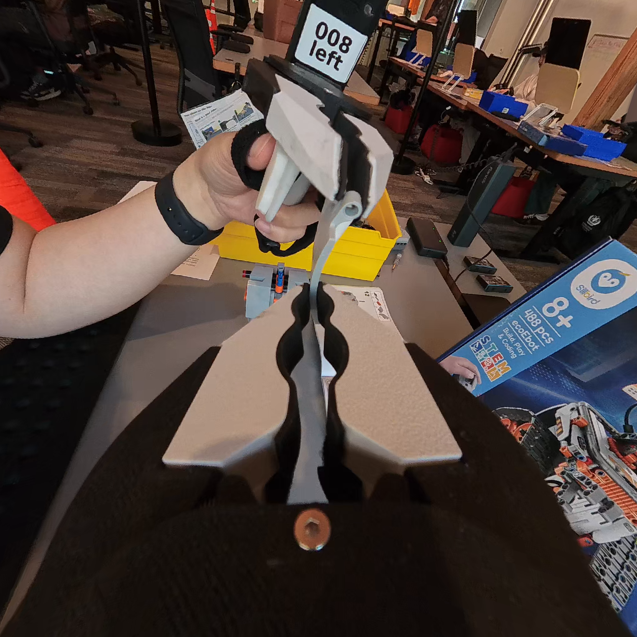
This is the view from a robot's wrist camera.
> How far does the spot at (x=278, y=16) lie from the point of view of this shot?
roughly 205.7 cm
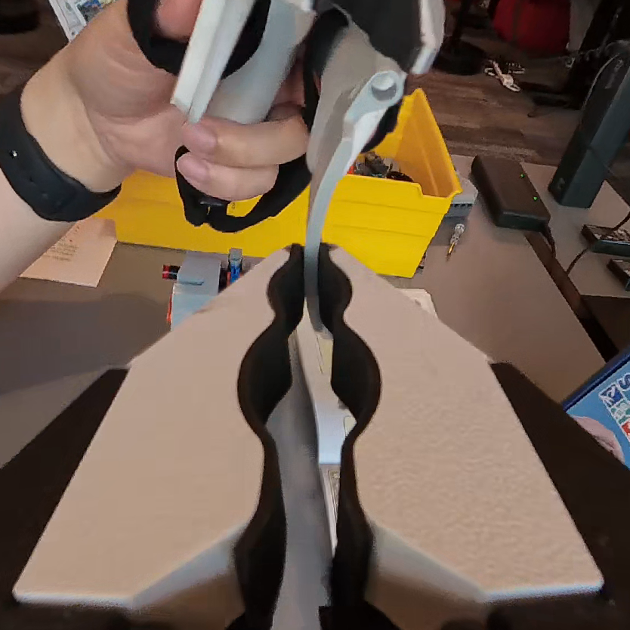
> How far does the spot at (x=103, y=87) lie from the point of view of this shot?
roughly 23.9 cm
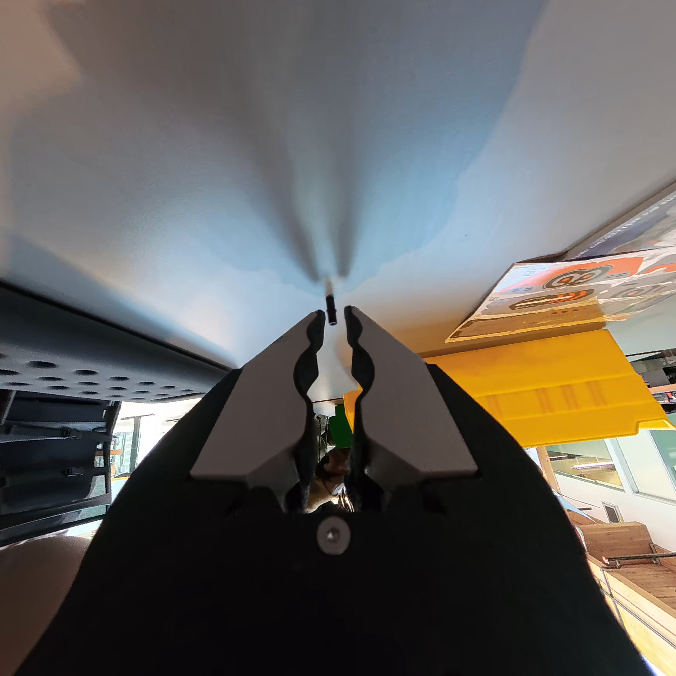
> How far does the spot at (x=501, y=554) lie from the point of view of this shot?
roughly 4.8 cm
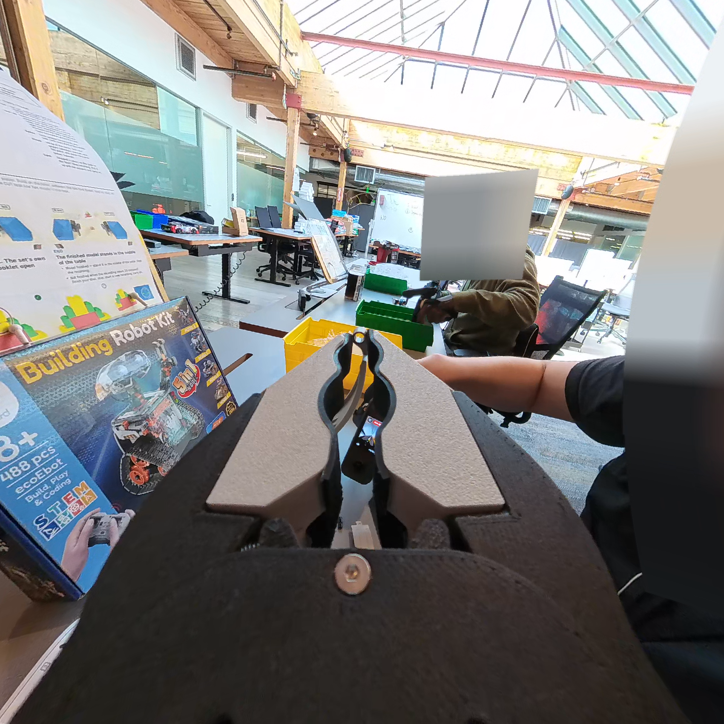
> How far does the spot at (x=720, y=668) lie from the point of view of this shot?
roughly 21.4 cm
